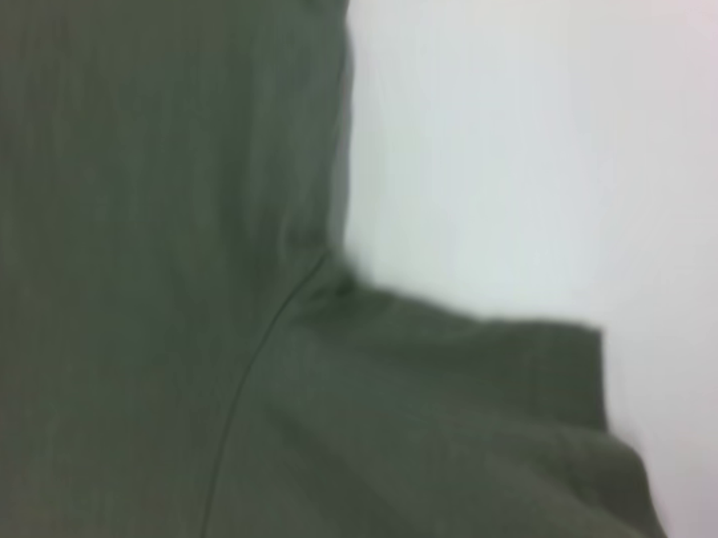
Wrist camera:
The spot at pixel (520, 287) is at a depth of 27 centimetres.
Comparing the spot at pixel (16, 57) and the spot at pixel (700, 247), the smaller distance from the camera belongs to the spot at pixel (700, 247).
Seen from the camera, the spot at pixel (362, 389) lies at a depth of 27 centimetres.
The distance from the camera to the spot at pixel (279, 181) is 31 centimetres.
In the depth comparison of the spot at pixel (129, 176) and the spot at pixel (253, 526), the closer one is the spot at pixel (253, 526).
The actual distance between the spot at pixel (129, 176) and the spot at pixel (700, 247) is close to 22 centimetres.
